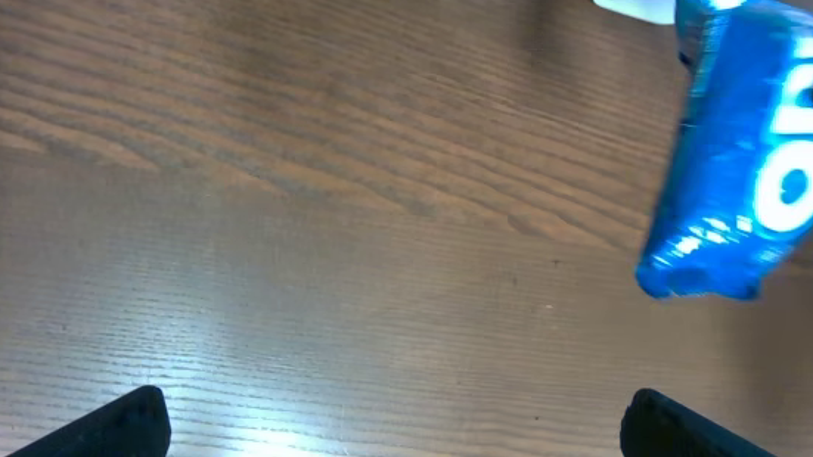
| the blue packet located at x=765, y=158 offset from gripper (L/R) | 4.8 in right |
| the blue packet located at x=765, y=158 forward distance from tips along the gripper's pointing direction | 3.3 in |
